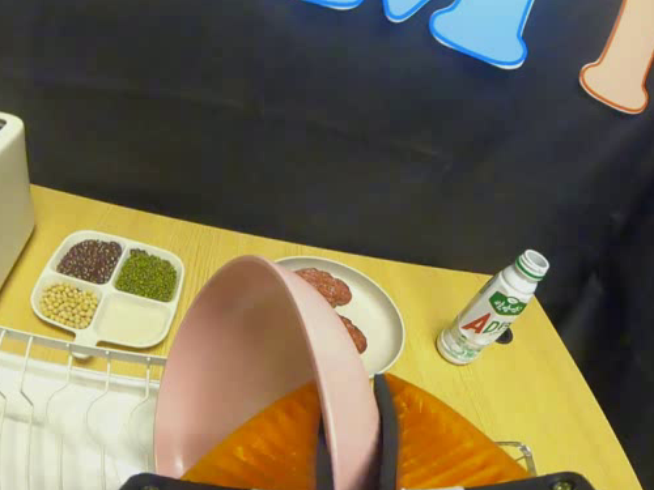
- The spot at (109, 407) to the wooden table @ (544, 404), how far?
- 53.2 centimetres.
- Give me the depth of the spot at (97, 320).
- 39.0 centimetres.
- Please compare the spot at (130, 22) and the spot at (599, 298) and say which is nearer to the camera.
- The spot at (130, 22).
